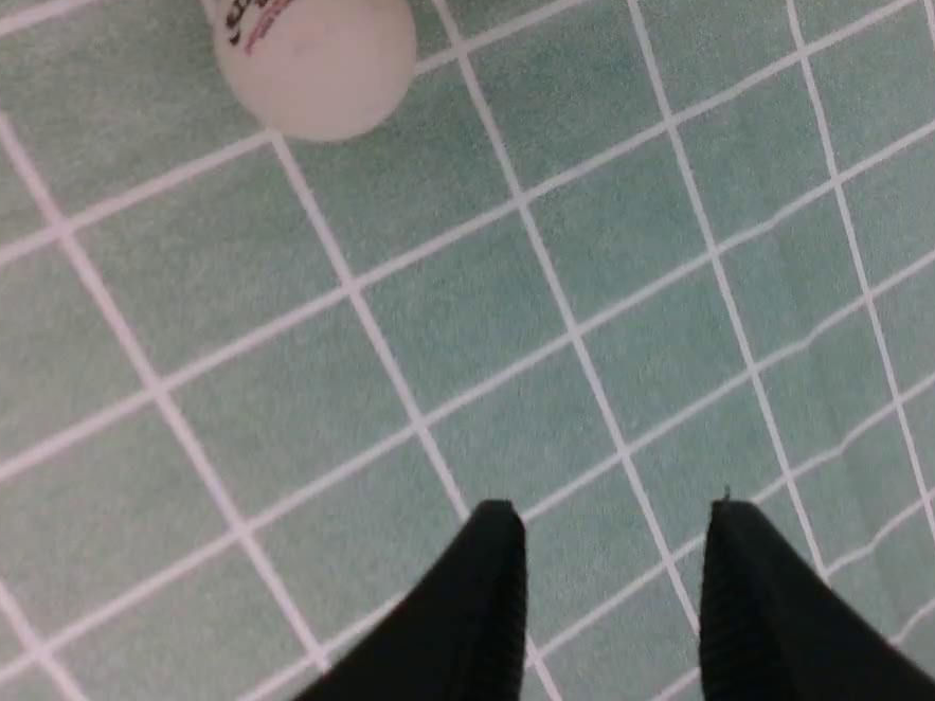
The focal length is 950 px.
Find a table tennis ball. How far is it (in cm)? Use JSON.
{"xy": [313, 27], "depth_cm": 19.3}
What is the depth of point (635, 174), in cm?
26.8
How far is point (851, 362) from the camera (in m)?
0.315
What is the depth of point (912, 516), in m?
0.342
